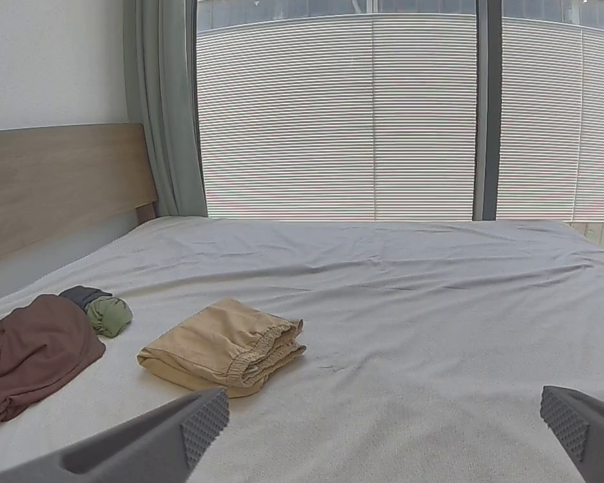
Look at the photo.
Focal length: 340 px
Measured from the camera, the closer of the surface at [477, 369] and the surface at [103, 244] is the surface at [477, 369].
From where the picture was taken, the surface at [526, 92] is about 1.2m away.
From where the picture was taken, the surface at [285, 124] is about 1.6m away.
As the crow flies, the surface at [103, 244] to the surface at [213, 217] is 0.5m.
